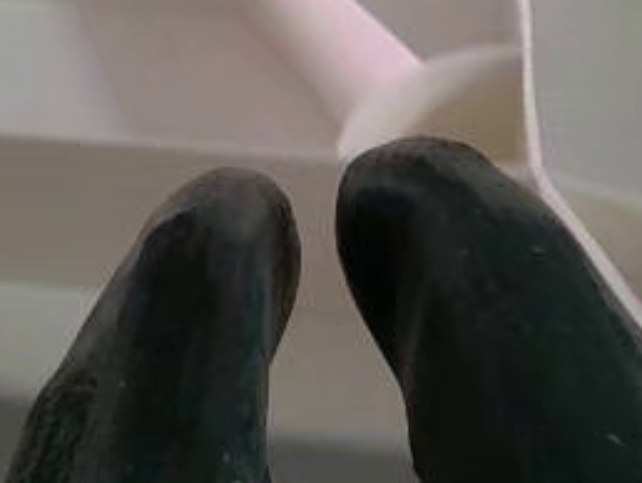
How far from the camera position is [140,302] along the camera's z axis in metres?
0.071

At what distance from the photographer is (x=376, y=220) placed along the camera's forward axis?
88mm

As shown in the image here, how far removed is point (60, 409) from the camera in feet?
0.219

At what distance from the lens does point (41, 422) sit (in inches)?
2.68

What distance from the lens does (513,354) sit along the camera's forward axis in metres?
0.066

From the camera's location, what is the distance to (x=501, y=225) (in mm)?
77

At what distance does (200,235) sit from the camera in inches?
3.04

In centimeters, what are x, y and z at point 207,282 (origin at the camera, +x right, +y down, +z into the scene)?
(-0.8, 0.3, 7.2)

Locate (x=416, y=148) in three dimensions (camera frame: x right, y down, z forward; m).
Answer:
(0.009, -0.009, 0.096)

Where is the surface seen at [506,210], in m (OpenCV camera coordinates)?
(0.014, -0.003, 0.079)

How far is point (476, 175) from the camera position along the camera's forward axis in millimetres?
87

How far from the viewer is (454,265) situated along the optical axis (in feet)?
0.245
